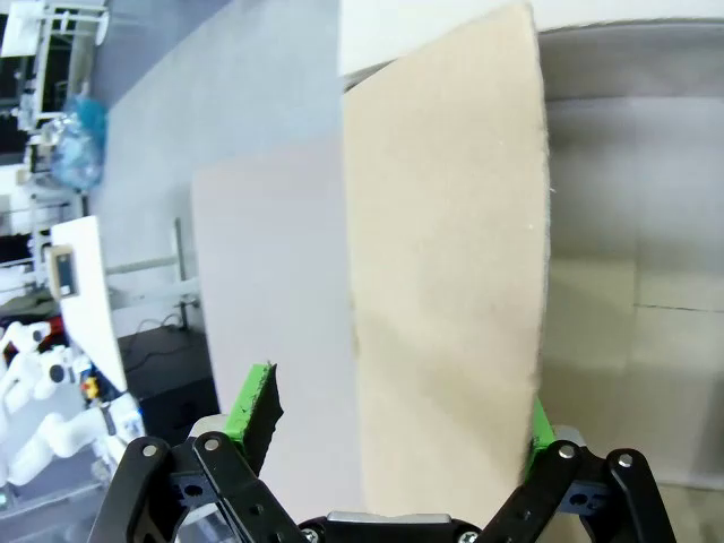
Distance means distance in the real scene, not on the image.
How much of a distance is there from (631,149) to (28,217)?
4700 millimetres

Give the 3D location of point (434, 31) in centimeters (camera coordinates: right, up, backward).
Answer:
(2.8, 9.5, -13.7)

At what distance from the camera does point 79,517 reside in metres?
2.885

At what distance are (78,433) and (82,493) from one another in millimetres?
3284

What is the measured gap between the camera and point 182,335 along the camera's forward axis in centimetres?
191.7

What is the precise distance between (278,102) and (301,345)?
4.426 ft

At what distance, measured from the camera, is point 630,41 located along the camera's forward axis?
4.29 inches

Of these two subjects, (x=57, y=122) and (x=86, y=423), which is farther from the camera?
(x=57, y=122)

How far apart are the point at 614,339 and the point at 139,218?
290.6cm

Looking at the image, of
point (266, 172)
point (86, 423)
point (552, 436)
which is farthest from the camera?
point (86, 423)

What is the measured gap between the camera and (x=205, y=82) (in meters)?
1.816

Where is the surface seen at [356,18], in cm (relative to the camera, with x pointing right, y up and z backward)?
(-0.3, 12.1, -16.6)

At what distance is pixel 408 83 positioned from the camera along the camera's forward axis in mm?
140

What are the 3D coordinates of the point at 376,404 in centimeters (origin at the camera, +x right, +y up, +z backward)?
(0.7, -6.2, -19.4)

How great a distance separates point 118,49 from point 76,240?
2509 mm

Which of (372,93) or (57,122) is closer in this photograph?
(372,93)

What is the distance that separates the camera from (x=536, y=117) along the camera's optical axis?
96 mm

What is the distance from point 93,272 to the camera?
3.689 feet

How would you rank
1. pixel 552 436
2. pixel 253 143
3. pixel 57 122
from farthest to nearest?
1. pixel 57 122
2. pixel 253 143
3. pixel 552 436

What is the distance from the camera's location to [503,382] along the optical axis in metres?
0.119

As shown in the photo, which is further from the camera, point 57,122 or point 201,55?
point 57,122

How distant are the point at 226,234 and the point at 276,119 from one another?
1212 millimetres

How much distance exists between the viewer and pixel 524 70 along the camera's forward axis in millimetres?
95
